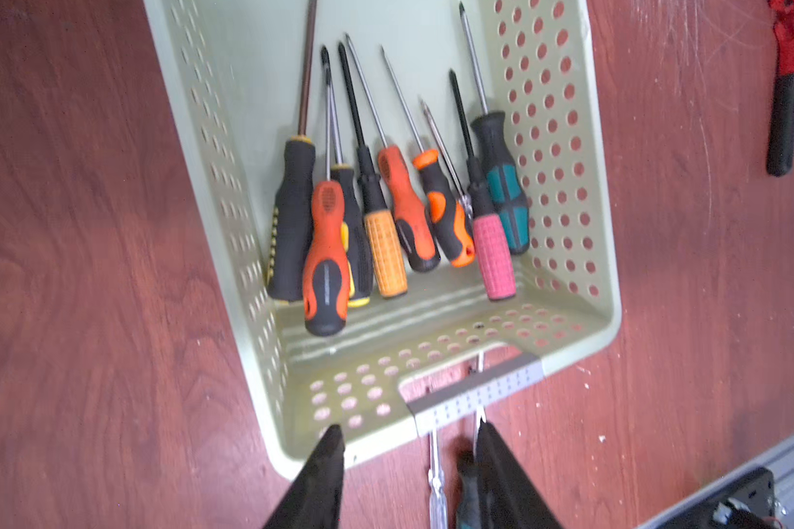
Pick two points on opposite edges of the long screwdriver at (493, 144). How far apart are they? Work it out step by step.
Real size ≈ 17.6 cm
Edges: (458, 8), (522, 252)
Apparent size = √((522 - 458)² + (252 - 8)²) = 252 px
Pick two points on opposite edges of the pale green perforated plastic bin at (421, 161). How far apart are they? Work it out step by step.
Real size ≈ 21.1 cm
Edges: (201, 216), (599, 118)
Apparent size = √((599 - 201)² + (216 - 118)²) = 410 px
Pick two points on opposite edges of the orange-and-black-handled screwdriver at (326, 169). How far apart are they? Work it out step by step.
Real size ≈ 16.9 cm
Edges: (326, 50), (326, 335)
Apparent size = 335 - 50 = 285 px
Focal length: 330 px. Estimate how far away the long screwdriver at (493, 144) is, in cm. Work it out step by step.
Depth = focal length × real size / apparent size = 330 × 17.6 / 252 = 23.0 cm
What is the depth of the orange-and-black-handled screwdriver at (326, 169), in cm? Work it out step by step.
Depth = focal length × real size / apparent size = 330 × 16.9 / 285 = 19.6 cm
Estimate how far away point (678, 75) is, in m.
0.335
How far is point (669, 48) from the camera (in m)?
0.328
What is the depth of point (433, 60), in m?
0.241
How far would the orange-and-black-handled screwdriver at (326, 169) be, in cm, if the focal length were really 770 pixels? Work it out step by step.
Depth = focal length × real size / apparent size = 770 × 16.9 / 285 = 45.7 cm
